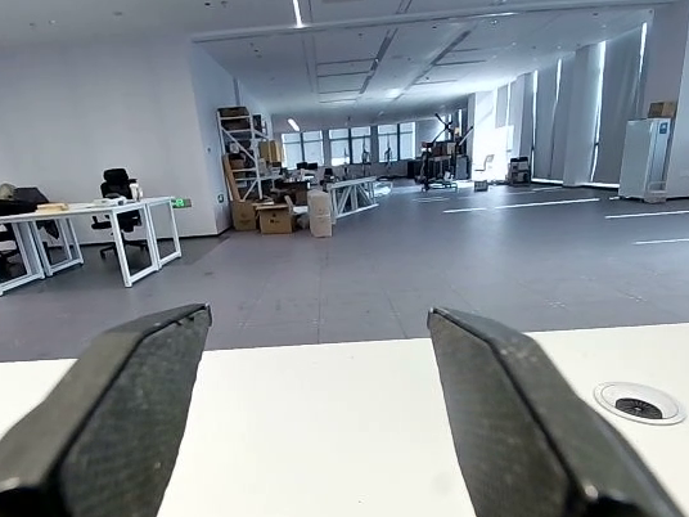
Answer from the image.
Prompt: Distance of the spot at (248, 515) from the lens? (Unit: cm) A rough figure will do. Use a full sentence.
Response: The spot at (248, 515) appears at a camera distance of 22 cm.

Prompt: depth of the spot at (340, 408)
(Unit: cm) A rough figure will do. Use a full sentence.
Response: Seen from the camera, the spot at (340, 408) lies at a depth of 32 cm.

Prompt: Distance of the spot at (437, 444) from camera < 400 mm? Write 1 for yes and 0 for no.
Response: 1

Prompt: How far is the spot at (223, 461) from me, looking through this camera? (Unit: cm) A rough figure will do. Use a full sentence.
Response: From the viewpoint of this photo, the spot at (223, 461) is 27 cm away.

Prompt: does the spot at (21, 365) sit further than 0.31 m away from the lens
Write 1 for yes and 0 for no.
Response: 1

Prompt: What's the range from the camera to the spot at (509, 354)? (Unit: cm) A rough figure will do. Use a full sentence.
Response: The spot at (509, 354) sits 7 cm from the camera.

